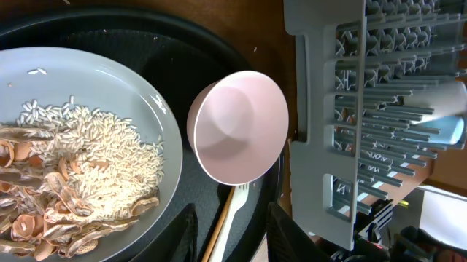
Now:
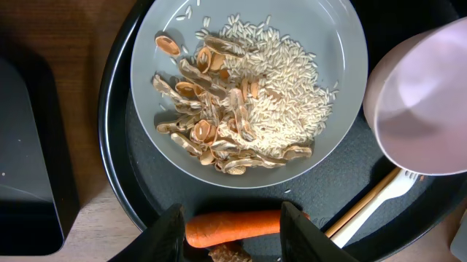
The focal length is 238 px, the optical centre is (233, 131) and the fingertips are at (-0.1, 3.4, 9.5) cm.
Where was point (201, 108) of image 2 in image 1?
[16, 202]
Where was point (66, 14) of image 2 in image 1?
out of view
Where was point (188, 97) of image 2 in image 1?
out of view
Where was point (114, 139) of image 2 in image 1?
out of view
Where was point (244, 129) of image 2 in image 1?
[79, 206]
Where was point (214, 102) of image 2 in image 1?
[32, 192]
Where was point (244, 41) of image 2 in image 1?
[50, 124]
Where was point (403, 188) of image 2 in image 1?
[242, 198]
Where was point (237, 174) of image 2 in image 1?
[88, 251]
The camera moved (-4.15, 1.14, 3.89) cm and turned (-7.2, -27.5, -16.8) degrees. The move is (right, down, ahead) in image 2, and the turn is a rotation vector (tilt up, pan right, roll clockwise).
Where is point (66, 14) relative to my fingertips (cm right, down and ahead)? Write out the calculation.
Same point in image 1: out of view, so can't triangulate
Depth ≈ 18.1 cm
Right of the camera ≈ -12.9 cm
Down from the camera ≈ -9.0 cm
Offset = (right, down, depth) - fingertips = (-12.9, -9.0, 18.1) - (-0.1, 3.4, 9.5) = (-12.8, -12.4, 8.6) cm
Between the fingers? no
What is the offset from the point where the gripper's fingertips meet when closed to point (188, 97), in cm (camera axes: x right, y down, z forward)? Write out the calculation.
Same point in image 1: out of view, so can't triangulate
Depth ≈ 19.7 cm
Right of the camera = (x - centre x) × depth / focal length = (188 - 233) × 19.7 / 238 = -3.7 cm
Down from the camera = (y - centre y) × depth / focal length = (97 - 131) × 19.7 / 238 = -2.8 cm
Offset = (right, down, depth) - fingertips = (-3.7, -2.8, 19.7) - (-0.1, 3.4, 9.5) = (-3.6, -6.2, 10.2) cm
Between the fingers? no
